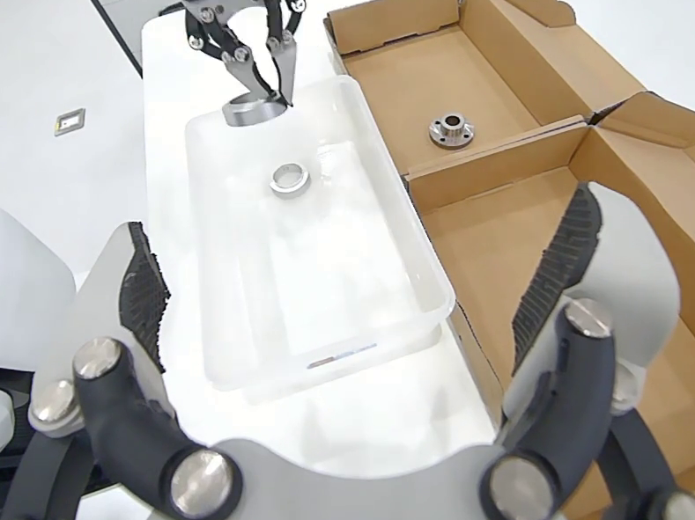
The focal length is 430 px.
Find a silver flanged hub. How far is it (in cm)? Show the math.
Position in the image: (452, 128)
Edge pixels: (429, 130), (473, 130)
Apparent size = 473 − 429 = 44 px
Actual size ≈ 5.5 cm
Distance from the camera = focal length × actual size ÷ apparent size = 430 × 5.5 ÷ 44 = 53.8 cm
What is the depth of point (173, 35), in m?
0.73
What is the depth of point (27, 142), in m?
1.54
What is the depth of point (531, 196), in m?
0.48
